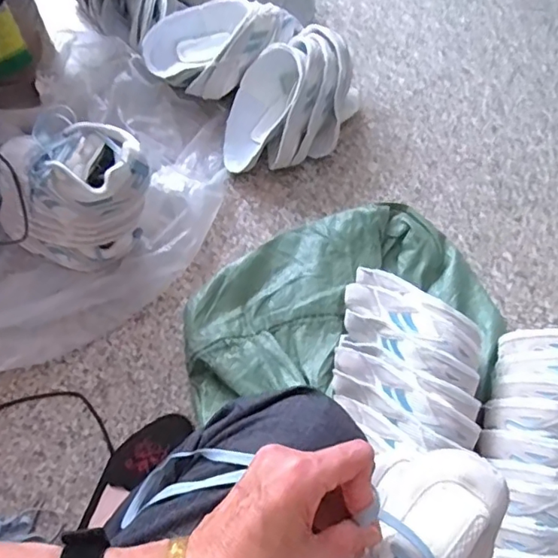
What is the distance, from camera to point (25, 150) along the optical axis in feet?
2.534

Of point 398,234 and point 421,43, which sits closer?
point 398,234

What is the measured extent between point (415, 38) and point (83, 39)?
711 mm

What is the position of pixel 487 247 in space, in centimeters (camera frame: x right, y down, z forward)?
(37.4, -5.6, 95.3)

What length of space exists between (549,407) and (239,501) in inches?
21.24

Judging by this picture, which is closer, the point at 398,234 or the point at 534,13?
the point at 398,234

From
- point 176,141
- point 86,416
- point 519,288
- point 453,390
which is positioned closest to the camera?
point 453,390

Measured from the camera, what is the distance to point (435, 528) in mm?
348

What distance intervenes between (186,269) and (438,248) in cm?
43.3

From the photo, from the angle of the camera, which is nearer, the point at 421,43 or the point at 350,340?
the point at 350,340

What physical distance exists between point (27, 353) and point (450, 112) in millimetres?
911

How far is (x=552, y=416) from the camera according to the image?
678 mm

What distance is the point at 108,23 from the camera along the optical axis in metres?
1.116

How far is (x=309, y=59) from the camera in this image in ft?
3.067

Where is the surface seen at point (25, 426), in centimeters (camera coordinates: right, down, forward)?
(-36.8, 21.5, 77.4)

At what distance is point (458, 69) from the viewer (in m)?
1.157

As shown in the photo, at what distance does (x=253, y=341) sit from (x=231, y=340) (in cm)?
3.7

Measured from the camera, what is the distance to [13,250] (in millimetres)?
884

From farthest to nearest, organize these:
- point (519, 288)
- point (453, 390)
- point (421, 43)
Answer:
point (421, 43) > point (519, 288) > point (453, 390)

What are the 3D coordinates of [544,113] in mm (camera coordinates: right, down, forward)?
(551, -342, 1102)

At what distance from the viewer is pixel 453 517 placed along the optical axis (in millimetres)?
346

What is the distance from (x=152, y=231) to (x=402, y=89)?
24.19 inches

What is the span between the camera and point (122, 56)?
3.485 ft
